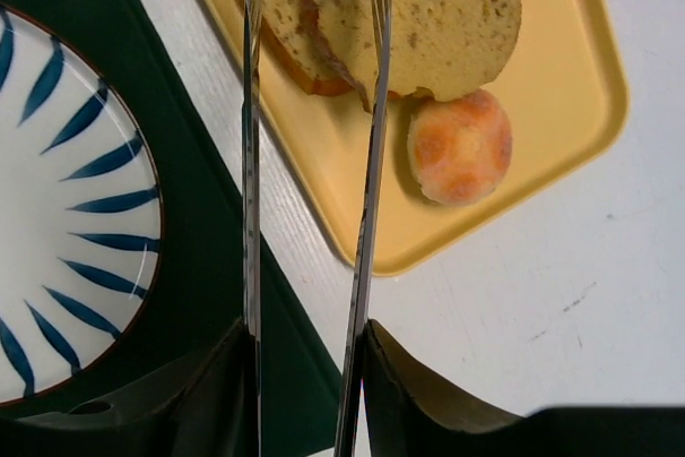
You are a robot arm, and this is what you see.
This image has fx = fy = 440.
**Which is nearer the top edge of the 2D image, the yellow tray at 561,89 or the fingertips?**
the yellow tray at 561,89

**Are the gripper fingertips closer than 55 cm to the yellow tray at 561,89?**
yes

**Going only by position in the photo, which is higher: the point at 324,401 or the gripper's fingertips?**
the gripper's fingertips

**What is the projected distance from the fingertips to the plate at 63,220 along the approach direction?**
approximately 9 cm

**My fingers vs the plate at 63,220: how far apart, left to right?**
left by 13 cm

